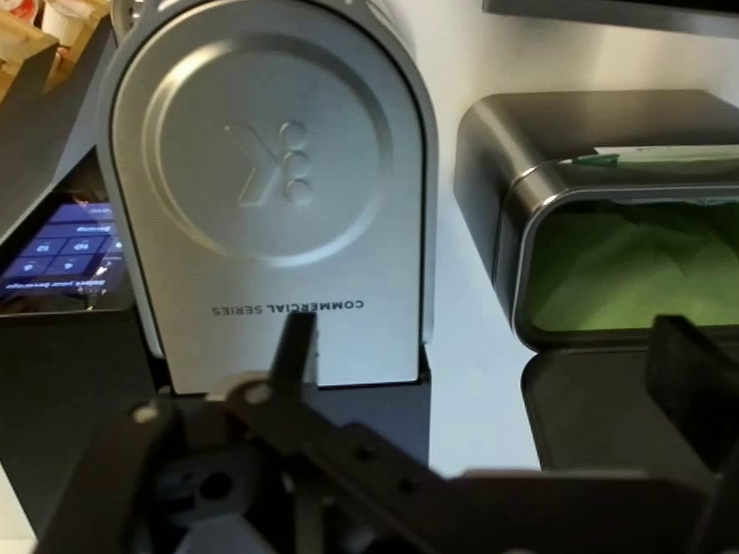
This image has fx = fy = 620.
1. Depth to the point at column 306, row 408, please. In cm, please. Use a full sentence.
In this image, the depth of the point at column 306, row 408 is roughly 11.2 cm.
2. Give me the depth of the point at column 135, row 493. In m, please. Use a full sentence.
The depth of the point at column 135, row 493 is 0.089 m.
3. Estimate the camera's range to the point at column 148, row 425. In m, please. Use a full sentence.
The point at column 148, row 425 has a depth from the camera of 0.104 m.
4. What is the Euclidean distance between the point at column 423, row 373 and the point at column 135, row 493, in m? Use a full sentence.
The point at column 423, row 373 and the point at column 135, row 493 sit about 0.188 m from each other.
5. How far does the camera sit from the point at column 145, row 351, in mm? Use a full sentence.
From the lens, the point at column 145, row 351 is about 255 mm away.
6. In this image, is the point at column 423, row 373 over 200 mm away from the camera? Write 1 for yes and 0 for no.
1
